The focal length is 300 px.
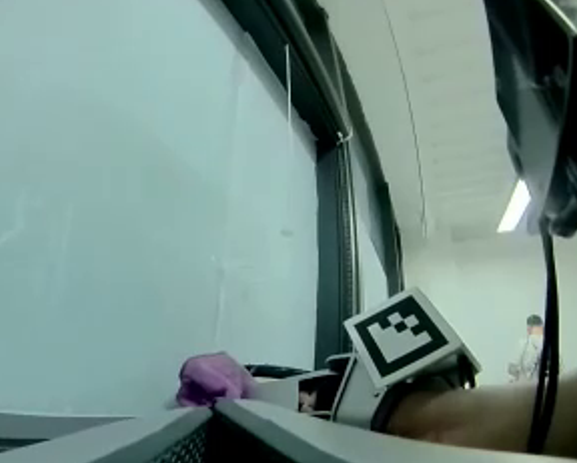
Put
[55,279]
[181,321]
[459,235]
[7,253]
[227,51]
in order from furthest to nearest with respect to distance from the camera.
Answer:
[459,235]
[227,51]
[181,321]
[55,279]
[7,253]

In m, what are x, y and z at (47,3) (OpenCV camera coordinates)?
(-0.215, -0.235, 0.198)

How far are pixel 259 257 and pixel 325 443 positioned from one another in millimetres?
423

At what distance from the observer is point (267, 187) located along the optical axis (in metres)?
0.565

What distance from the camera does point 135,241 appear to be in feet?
0.866

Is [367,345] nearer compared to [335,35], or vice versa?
[367,345]

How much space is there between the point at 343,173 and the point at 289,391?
0.702 m

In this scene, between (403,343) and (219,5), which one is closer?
(403,343)

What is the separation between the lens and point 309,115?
843 mm

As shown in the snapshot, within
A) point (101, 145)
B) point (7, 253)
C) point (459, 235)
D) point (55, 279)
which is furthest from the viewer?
point (459, 235)

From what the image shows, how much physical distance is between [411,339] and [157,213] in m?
0.260

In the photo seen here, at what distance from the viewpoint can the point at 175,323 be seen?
29.5 centimetres

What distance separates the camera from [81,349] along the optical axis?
189 mm

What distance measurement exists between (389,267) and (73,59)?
2612 mm

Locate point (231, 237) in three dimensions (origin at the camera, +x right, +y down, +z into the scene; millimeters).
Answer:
(-80, 8, 425)

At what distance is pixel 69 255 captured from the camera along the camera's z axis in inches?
7.70

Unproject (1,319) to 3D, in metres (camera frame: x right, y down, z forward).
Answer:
(-0.187, 0.057, 0.136)

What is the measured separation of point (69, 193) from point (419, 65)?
2113 millimetres

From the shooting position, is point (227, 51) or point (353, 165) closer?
point (227, 51)

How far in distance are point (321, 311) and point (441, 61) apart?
1.847 m

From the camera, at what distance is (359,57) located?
66.36 inches

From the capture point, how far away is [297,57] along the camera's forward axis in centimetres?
67.7

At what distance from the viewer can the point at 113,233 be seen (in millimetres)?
241
